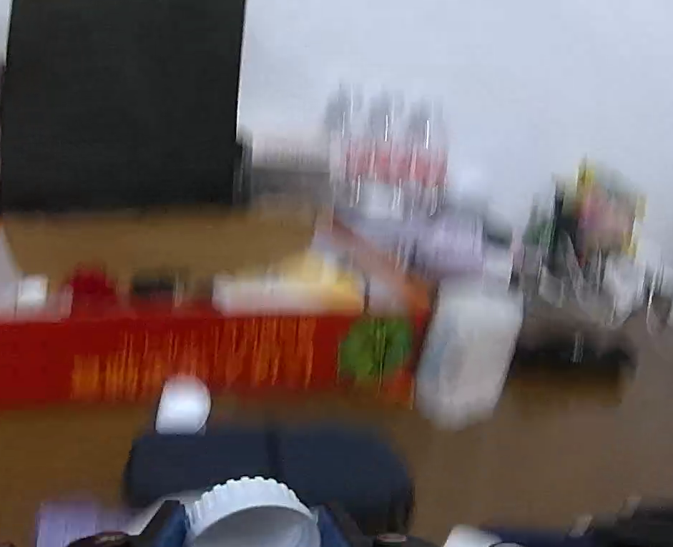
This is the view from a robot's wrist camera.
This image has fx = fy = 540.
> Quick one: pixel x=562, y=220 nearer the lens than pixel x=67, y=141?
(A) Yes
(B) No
(B)
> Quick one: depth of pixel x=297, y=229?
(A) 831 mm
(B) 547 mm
(B)
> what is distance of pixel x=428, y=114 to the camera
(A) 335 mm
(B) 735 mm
(B)
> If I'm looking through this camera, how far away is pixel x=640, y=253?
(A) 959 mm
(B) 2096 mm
(A)
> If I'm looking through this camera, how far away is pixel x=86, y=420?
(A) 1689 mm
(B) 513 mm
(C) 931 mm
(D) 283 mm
(D)
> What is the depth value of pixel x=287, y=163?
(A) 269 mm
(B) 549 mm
(B)
